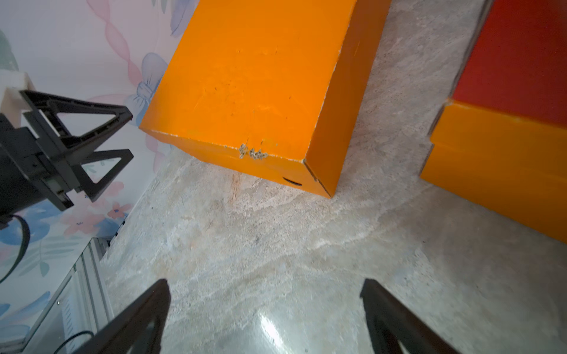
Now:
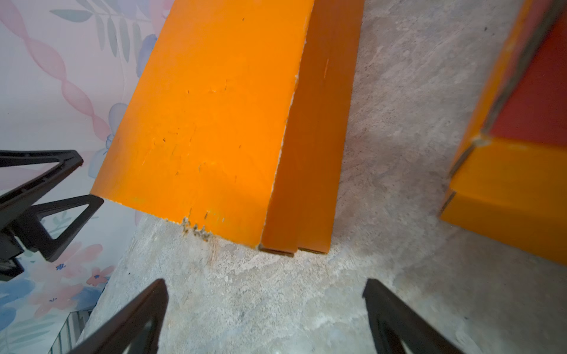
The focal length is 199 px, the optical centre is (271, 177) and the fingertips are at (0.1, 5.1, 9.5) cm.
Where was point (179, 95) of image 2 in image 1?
[230, 53]
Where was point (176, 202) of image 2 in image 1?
[234, 134]
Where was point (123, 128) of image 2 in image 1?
[170, 75]
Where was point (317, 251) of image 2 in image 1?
[327, 192]
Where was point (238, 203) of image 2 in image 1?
[288, 134]
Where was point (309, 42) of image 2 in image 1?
[351, 26]
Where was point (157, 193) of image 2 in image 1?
[214, 130]
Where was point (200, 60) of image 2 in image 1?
[251, 25]
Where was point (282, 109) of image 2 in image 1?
[326, 74]
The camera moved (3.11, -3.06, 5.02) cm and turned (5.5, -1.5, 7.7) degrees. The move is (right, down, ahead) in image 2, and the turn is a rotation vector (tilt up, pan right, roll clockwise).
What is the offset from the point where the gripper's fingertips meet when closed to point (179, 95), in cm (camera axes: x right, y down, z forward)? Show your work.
Same point in image 1: (230, 53)
Lens distortion: small
With the camera's turn undone = (230, 53) rotated by (-5.5, 1.5, -7.7) degrees = (223, 84)
Parallax in x = 223 − 179 = 44 px
Pixels from centre = 223 − 271 = -48 px
Depth = (focal length × move right − pixels from centre × move ahead) ÷ parallax = (199 × 3.11 − (-48) × 5.02) ÷ 44 = (618.89 − (-240.96)) ÷ 44 = 859.85 ÷ 44 = 19.5 cm
Right of the camera ≈ -8.9 cm
Down from the camera ≈ -7.5 cm
Offset = (right, down, depth) − fingertips = (-8.9, -7.5, 19.5) − (0.1, 5.1, 9.5) = (-9.0, -12.6, 10.0) cm
Between the fingers? no
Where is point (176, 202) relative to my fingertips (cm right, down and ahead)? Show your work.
Same point in image 1: (234, 134)
Lens distortion: small
With the camera's turn undone = (234, 134) rotated by (-5.5, 1.5, -7.7) degrees = (236, 159)
Parallax in x = 236 − 176 = 60 px
Pixels from centre = 236 − 271 = -35 px
Depth = (focal length × move right − pixels from centre × move ahead) ÷ parallax = (199 × 3.11 − (-35) × 5.02) ÷ 60 = (618.89 − (-175.7)) ÷ 60 = 794.59 ÷ 60 = 13.2 cm
Right of the camera ≈ -6.2 cm
Down from the camera ≈ 1.5 cm
Offset = (right, down, depth) − fingertips = (-6.2, 1.5, 13.2) − (0.1, 5.1, 9.5) = (-6.3, -3.6, 3.7) cm
Between the fingers? no
